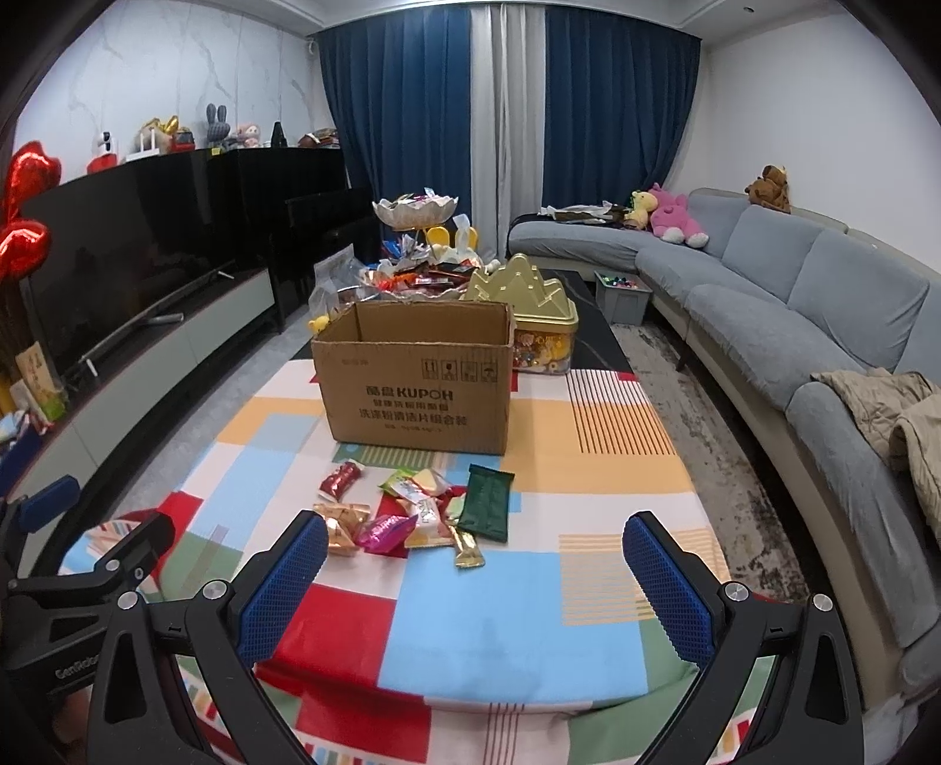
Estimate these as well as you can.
**which is narrower irl: the green packet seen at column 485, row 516 or the box seen at column 410, row 375?**
the green packet

**Work out the camera-relative left/right, up/down and forward/back move that takes the green packet seen at column 485, row 516 to the spot where the box seen at column 410, row 375 is. In centimetres, please.**
left: 8.2 cm, then up: 14.7 cm, then forward: 3.2 cm

